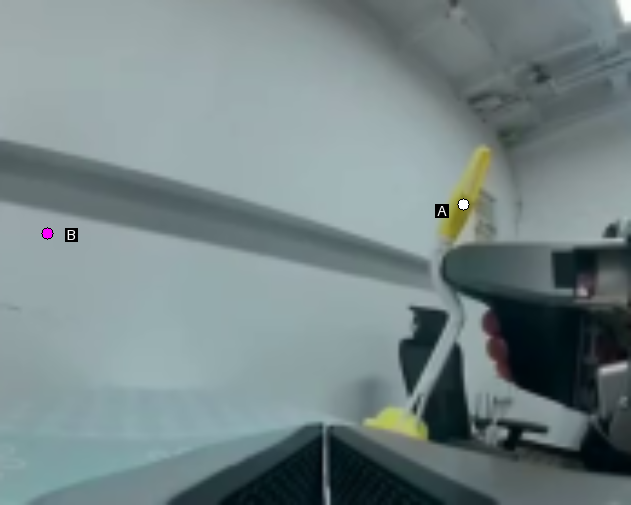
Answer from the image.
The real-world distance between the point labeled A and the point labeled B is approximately 1327 millimetres.
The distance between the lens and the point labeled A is 202 millimetres.
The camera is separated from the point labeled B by 944 millimetres.
